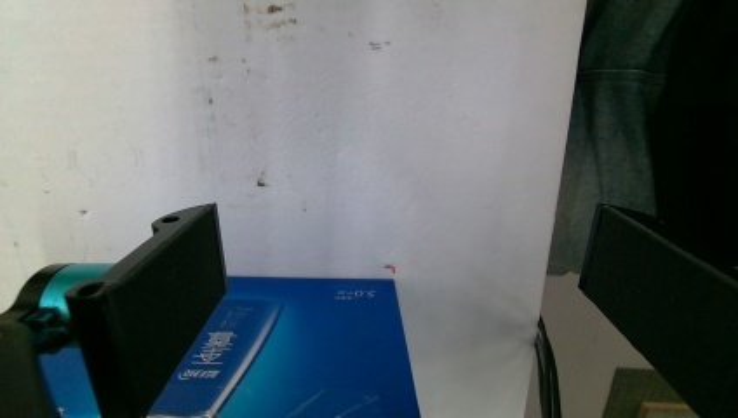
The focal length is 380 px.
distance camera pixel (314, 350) approximately 24.2 cm
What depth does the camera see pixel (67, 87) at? approximately 29.3 cm
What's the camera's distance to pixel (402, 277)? approximately 34.6 cm
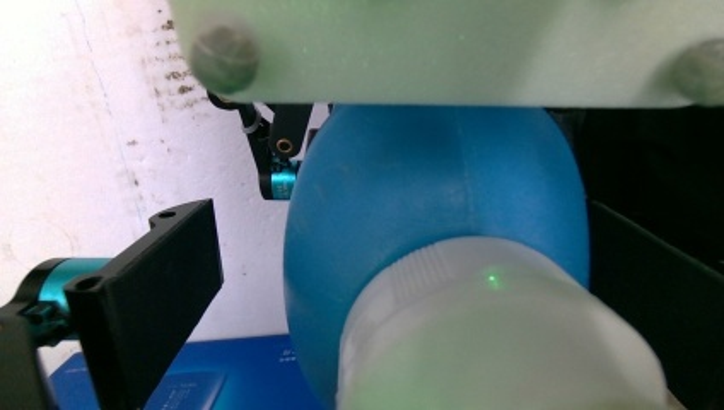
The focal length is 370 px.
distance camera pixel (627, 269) approximately 8.0 cm
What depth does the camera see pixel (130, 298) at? approximately 6.7 cm
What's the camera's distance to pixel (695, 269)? approximately 6.6 cm
